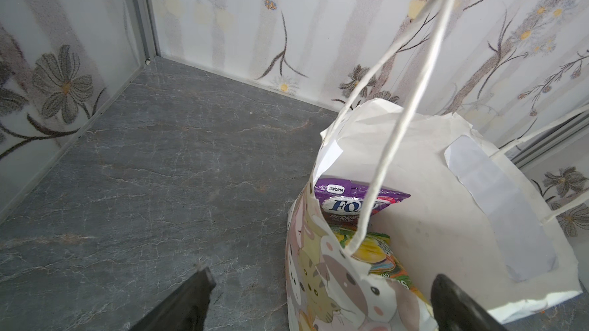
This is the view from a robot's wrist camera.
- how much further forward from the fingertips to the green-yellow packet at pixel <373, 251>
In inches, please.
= 5.4
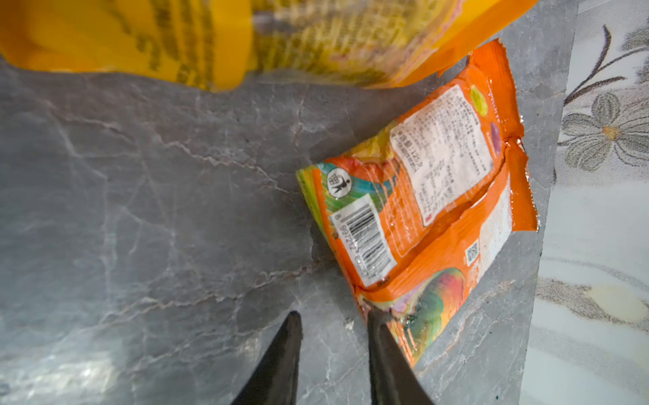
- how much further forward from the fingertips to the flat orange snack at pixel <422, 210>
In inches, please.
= 1.2
